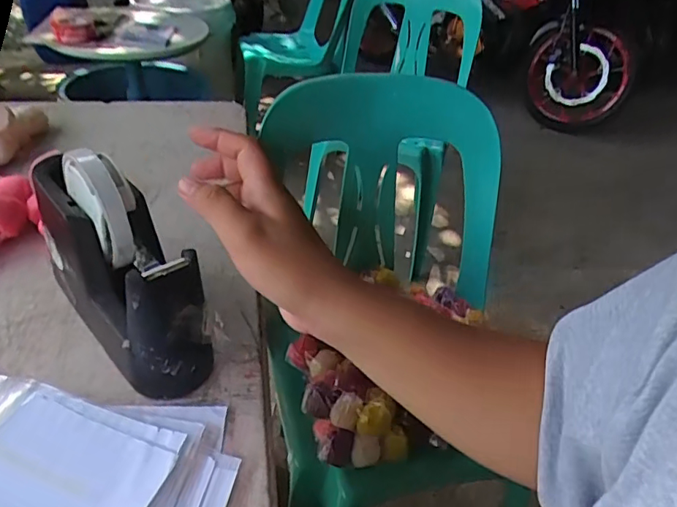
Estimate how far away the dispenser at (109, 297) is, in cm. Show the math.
Endpoints: (44, 156), (205, 381)
Real span ~ 19.2 cm
Span in the image = sqrt((205 - 44)**2 + (381 - 156)**2) = 277 px
Focal length ~ 530 px
Distance from the camera = focal length * real span / span in the image = 530 * 19.2 / 277 = 36.7 cm
